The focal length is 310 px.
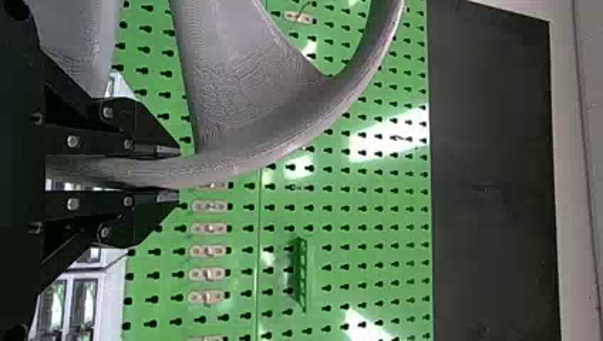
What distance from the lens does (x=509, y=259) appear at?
3.313 ft

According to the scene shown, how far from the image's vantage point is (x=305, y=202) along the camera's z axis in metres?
0.759

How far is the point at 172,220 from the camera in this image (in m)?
0.668

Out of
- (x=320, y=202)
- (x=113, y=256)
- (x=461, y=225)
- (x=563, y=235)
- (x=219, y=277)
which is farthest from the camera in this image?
(x=563, y=235)

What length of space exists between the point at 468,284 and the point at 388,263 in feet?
1.102

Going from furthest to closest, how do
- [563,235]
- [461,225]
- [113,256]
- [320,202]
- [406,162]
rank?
[563,235] → [461,225] → [406,162] → [320,202] → [113,256]

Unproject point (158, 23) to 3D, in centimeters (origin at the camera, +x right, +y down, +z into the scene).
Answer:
(-32.8, -34.1, 69.1)

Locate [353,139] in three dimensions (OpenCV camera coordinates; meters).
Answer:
(0.133, -0.089, 0.816)

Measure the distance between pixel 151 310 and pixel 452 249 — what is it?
84.2cm

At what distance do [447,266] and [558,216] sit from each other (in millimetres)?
524

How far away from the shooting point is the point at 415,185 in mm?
861

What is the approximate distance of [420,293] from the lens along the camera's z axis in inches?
32.76

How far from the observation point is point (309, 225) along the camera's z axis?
758 millimetres

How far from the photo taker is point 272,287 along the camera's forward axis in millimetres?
716

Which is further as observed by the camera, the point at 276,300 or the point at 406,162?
the point at 406,162

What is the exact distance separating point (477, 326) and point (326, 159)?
71.5 cm

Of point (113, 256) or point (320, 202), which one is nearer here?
point (113, 256)

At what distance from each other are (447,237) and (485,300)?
244 millimetres

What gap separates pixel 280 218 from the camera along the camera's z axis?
2.419 ft

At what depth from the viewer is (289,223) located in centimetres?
74.2

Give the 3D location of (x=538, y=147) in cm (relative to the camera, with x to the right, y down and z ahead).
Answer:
(85.0, -9.6, 109.7)

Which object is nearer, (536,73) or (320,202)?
(320,202)

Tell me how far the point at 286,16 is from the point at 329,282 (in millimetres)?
683
